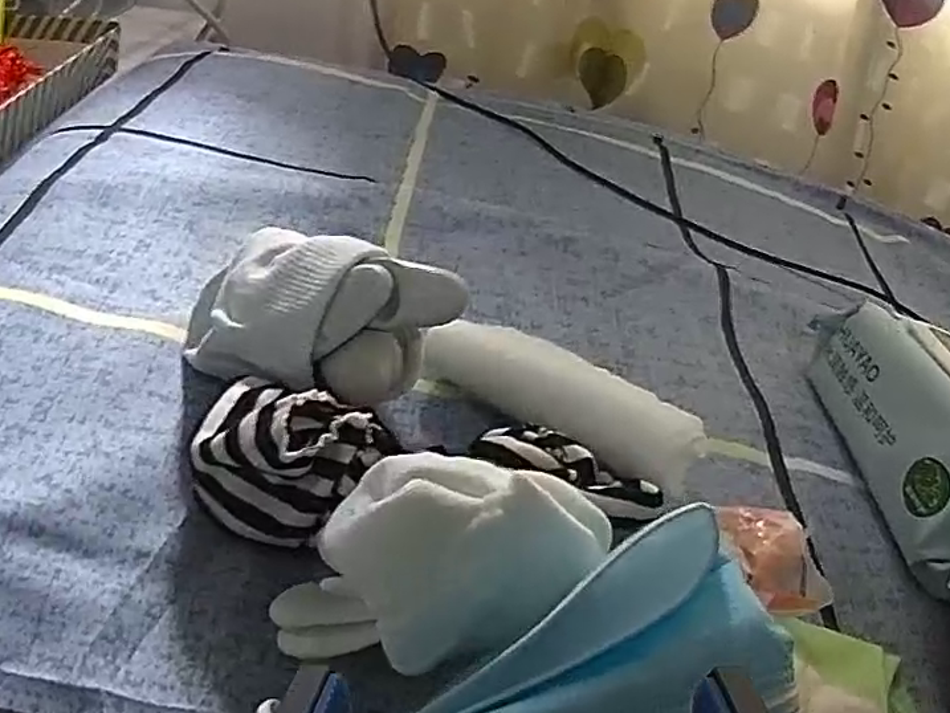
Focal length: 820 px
Q: Which of the pale sock ball or the blue face mask could the wrist camera touch with a shorter straight move?
A: the blue face mask
Q: If a box is put right beside the pale sock ball on its left-hand side in the picture, is it horizontally closer to the blue face mask than the pale sock ball is?
A: no
Q: Suppose the pale sock ball is rotated so it points at the blue face mask. Does it then point left or right in the camera's view?
A: right
